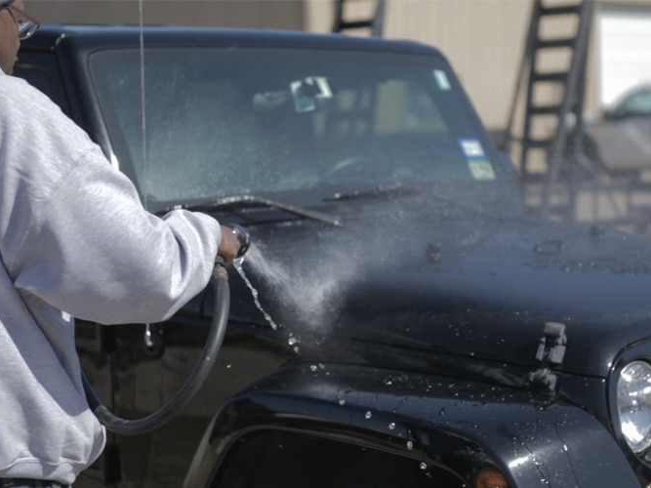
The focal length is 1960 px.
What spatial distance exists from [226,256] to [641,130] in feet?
87.5

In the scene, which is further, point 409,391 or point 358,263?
point 358,263

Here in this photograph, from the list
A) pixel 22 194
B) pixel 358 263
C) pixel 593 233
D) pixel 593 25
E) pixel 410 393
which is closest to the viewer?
pixel 22 194

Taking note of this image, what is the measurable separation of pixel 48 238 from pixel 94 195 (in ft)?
0.32

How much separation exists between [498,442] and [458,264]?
4.06 ft

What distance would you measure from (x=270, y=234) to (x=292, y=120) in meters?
0.91

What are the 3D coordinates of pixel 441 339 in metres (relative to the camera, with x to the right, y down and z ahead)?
(0.24, 0.20, 4.08)

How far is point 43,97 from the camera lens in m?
3.08

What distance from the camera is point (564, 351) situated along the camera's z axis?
380 centimetres

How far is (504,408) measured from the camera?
3677mm

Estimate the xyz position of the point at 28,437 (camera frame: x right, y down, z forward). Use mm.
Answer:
(-459, 300, 3032)

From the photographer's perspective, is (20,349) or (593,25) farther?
(593,25)

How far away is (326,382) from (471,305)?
367 millimetres

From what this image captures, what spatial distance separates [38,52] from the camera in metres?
5.44

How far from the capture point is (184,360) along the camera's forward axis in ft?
14.5

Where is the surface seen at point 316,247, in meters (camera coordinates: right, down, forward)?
(-0.02, 0.01, 4.79)

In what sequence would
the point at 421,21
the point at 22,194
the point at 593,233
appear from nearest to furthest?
the point at 22,194, the point at 593,233, the point at 421,21

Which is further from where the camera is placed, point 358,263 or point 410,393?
point 358,263

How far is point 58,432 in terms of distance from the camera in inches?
120

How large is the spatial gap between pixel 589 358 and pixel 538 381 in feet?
0.39

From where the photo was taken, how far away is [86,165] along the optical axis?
294cm

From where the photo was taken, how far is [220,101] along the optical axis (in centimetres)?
557

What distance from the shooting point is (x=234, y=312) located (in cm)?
440
